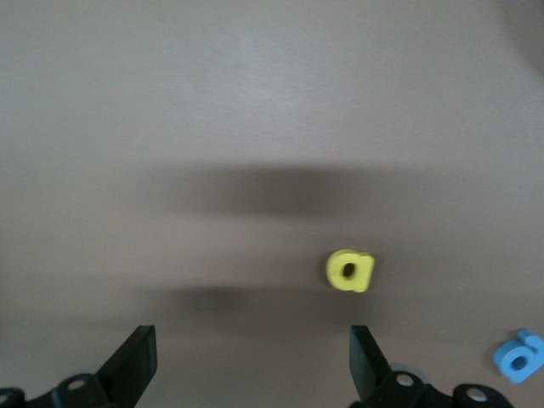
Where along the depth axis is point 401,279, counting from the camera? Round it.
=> Approx. 21 cm.
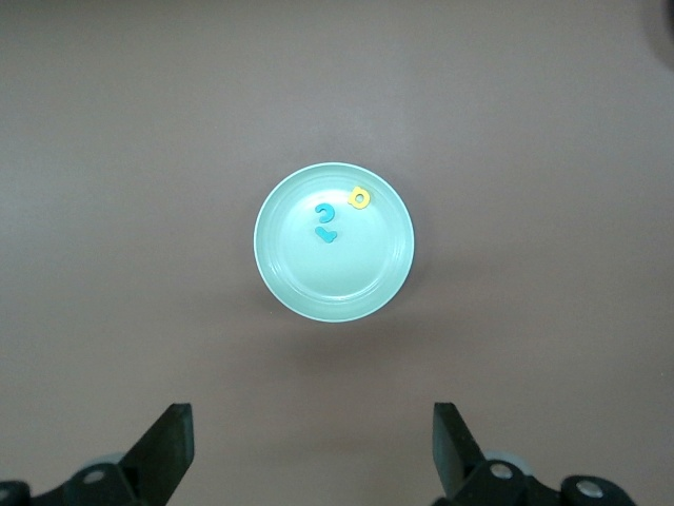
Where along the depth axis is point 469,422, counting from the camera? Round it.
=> Approx. 55 cm.
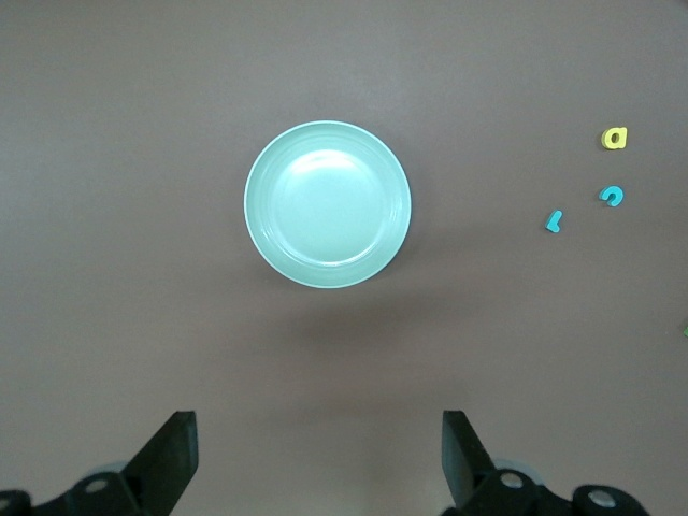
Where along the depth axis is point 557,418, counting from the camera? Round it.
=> Approx. 57 cm.
